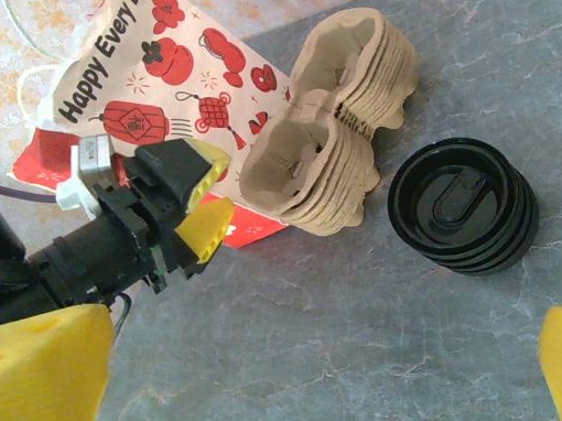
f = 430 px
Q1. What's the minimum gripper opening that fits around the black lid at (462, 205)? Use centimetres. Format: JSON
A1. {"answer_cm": 10.3}

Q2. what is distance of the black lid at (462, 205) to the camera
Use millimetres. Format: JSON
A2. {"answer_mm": 305}

